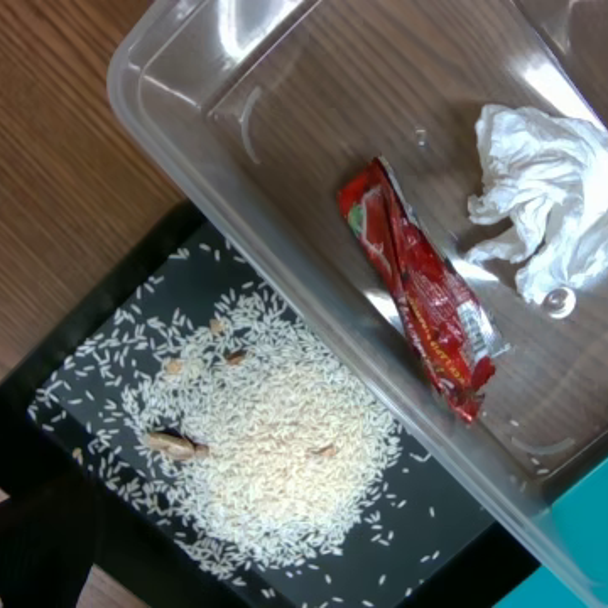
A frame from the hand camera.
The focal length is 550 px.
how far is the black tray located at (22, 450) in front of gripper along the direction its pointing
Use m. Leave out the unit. 0.161
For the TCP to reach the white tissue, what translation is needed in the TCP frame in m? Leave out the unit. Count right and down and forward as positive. 0.098, -0.009, 0.173
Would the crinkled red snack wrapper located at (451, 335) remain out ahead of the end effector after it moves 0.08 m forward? yes
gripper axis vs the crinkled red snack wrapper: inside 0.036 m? no
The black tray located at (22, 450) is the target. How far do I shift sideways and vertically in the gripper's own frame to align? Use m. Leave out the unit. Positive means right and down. -0.188, 0.130
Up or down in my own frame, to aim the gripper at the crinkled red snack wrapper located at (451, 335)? down
